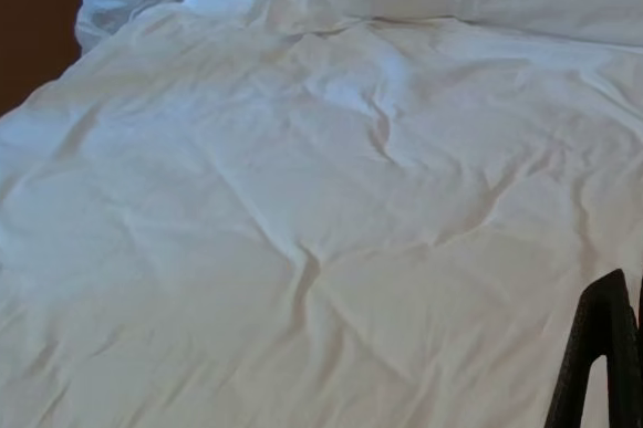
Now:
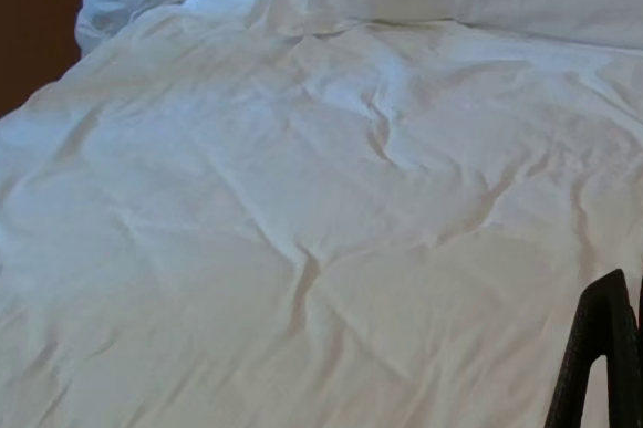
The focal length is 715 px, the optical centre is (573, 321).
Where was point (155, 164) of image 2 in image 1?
[155, 163]
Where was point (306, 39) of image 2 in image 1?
[306, 37]
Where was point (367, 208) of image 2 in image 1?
[368, 207]
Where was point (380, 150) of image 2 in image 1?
[380, 149]
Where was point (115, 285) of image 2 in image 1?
[115, 285]
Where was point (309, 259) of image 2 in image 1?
[309, 258]
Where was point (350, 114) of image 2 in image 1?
[350, 112]
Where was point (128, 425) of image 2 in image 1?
[128, 425]
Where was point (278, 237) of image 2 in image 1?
[278, 236]
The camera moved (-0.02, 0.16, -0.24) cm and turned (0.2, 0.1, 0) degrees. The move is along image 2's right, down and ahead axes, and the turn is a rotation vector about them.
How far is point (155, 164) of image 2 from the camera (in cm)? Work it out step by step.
Match in image 1: (155, 163)
Lens distortion: small
Without the rotation = (155, 163) rotated by (-0.2, -0.1, 0) degrees = (154, 165)
Shift in x = 154 - 155 = -1 px, too small to triangulate
Depth by eye ~ 78.4 cm
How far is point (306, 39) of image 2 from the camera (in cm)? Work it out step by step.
Match in image 1: (306, 37)
Lens distortion: small
Without the rotation = (306, 37) rotated by (-0.2, -0.1, 0) degrees = (305, 40)
Shift in x = 305 - 306 = -1 px, too small to triangulate
Depth by eye ~ 102.0 cm
